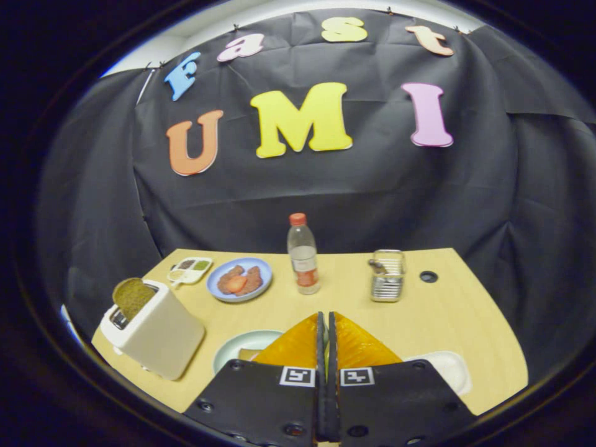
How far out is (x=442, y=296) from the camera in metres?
0.360

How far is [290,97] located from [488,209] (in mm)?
963

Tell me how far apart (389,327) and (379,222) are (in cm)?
49.2

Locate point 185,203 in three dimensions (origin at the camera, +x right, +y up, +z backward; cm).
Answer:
(-54.6, 10.8, -85.0)

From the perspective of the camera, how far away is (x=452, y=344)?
0.736 feet

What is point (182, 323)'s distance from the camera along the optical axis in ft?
1.024

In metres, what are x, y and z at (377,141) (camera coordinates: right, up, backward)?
(0.268, 0.337, -0.614)

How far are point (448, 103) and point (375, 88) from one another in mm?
293

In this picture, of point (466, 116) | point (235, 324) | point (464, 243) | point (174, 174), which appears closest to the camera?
point (235, 324)

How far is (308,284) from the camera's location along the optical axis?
47.7cm

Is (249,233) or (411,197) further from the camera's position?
(249,233)

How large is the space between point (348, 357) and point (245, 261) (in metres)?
0.615

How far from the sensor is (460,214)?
0.619 metres

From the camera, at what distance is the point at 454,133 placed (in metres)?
0.500

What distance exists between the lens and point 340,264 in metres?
0.591

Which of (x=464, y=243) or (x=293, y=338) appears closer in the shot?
(x=293, y=338)

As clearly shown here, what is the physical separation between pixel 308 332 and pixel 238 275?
499mm

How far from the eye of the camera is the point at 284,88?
1.971 ft

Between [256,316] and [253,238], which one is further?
[253,238]

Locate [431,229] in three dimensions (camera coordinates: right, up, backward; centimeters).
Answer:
(54.5, -2.6, -69.1)

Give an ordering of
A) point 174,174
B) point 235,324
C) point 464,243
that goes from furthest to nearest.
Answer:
point 174,174, point 464,243, point 235,324

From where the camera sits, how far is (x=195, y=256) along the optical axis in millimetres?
761

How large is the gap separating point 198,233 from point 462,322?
1.071 metres
